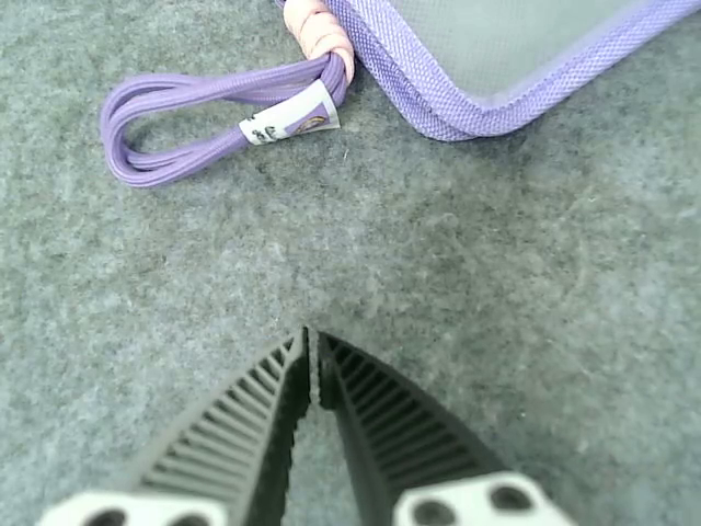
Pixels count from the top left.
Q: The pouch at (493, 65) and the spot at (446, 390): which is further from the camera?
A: That would be the pouch at (493, 65).
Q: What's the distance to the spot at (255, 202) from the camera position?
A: About 16.9 cm from the camera.
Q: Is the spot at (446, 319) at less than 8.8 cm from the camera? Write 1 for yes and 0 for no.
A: 0
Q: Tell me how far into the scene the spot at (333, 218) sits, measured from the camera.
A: It's roughly 16.6 cm from the lens.
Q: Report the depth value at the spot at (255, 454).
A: I'd estimate 8.7 cm.
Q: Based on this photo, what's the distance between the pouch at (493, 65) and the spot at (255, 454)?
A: My estimate is 15.7 cm.
